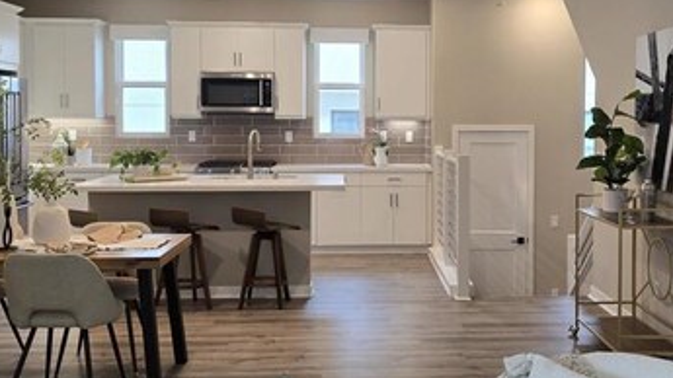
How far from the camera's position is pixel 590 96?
24.6ft

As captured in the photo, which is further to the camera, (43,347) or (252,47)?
(252,47)

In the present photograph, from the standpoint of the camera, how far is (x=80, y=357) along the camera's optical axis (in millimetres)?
4772

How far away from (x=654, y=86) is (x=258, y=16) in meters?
4.90

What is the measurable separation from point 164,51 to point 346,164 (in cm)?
225

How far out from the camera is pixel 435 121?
7575mm

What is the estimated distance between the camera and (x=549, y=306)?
5.67m

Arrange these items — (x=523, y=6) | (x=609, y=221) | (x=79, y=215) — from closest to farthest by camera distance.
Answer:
(x=609, y=221), (x=79, y=215), (x=523, y=6)

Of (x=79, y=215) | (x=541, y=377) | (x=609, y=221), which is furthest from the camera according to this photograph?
(x=79, y=215)

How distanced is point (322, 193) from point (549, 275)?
2.41 m

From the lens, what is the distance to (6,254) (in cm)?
390

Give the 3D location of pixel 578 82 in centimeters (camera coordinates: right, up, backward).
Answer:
(238, 105, -748)

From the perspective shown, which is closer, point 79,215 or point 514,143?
point 79,215

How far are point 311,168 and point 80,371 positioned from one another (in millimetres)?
4134

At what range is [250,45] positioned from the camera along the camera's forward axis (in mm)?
8147

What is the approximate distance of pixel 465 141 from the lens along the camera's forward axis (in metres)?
7.58

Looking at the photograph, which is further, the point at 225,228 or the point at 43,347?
the point at 225,228

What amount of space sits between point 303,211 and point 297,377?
1.95 m

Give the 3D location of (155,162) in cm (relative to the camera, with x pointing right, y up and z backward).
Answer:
(-138, 21, -613)

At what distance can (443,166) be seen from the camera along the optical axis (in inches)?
273

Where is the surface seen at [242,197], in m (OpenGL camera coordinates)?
(-0.71, -0.06, -6.08)

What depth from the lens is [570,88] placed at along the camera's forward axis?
7.49m

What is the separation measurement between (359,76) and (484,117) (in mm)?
1610
